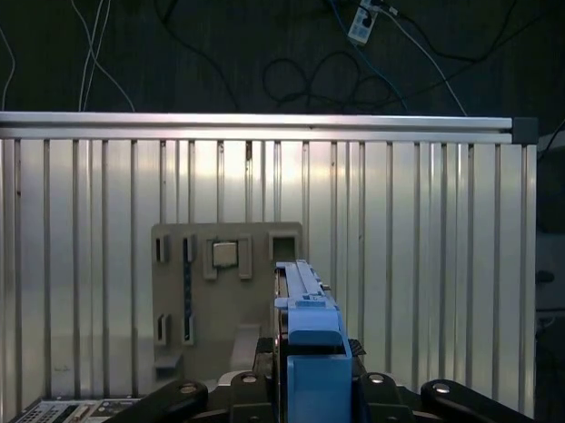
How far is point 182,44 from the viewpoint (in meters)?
1.34

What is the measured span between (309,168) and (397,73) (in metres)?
1.04

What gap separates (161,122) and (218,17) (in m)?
1.04

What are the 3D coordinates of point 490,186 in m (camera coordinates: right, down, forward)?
(0.300, -0.036, 0.516)

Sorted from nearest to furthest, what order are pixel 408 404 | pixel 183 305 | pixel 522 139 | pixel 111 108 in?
1. pixel 408 404
2. pixel 183 305
3. pixel 522 139
4. pixel 111 108

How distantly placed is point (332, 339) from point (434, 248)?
44.0 cm

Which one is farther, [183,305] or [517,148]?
[517,148]

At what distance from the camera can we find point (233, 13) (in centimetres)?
134.4

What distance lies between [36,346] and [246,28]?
1.24 meters

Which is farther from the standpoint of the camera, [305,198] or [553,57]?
[553,57]

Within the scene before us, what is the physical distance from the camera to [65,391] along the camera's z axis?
490 mm

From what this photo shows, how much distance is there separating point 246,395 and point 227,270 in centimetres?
40.2

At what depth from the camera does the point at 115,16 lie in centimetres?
134.6

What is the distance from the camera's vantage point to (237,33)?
1344 mm

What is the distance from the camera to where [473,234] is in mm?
515

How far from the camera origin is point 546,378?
4.479 feet

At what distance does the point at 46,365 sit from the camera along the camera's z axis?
0.49 m

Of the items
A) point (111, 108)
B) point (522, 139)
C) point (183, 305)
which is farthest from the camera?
point (111, 108)

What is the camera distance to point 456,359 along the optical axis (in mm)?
513

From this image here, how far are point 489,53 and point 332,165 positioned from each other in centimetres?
123.8

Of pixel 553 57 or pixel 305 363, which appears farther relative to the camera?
pixel 553 57

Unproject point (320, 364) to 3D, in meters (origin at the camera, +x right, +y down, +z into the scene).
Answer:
(0.012, 0.050, 0.117)

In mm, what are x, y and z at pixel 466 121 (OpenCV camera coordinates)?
(263, -129, 511)
